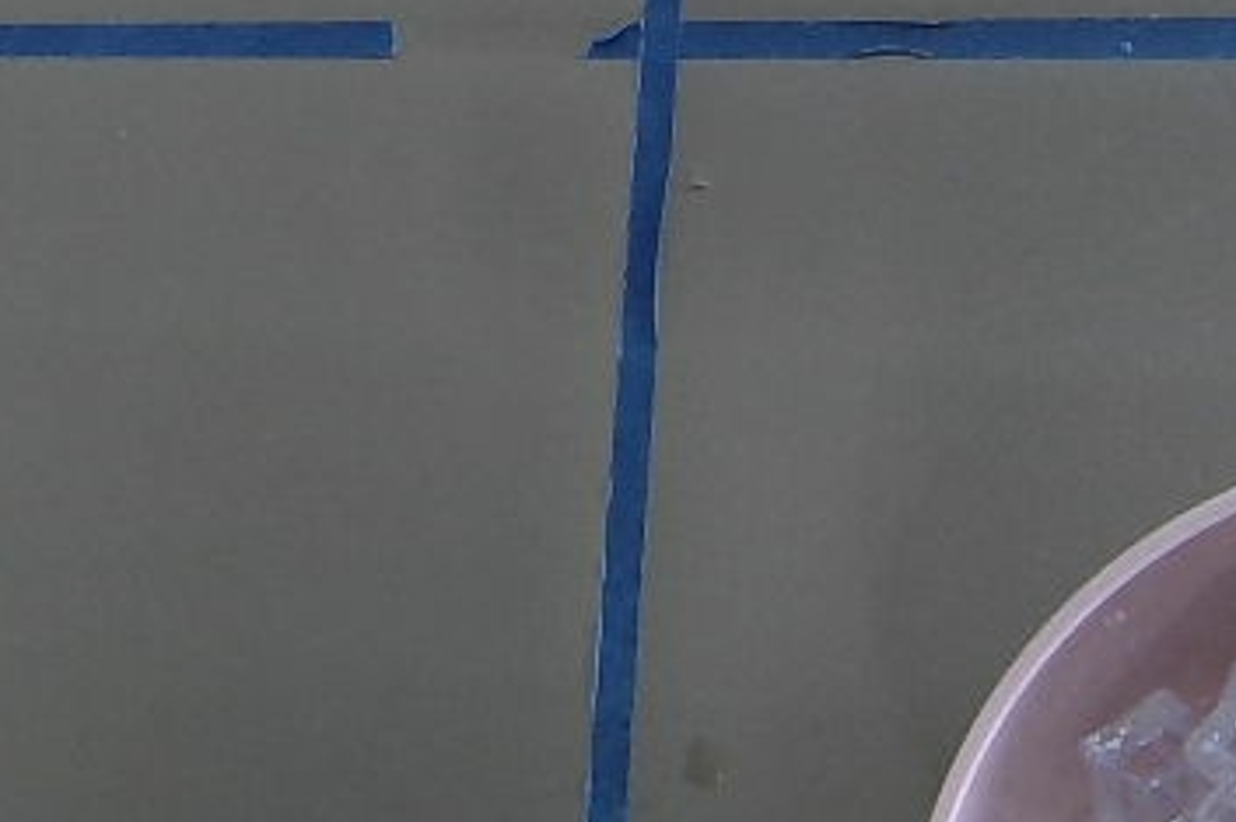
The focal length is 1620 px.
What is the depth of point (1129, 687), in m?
0.321
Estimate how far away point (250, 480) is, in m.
0.417
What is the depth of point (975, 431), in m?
0.378
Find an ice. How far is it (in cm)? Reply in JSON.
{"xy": [1146, 785], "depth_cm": 32.1}
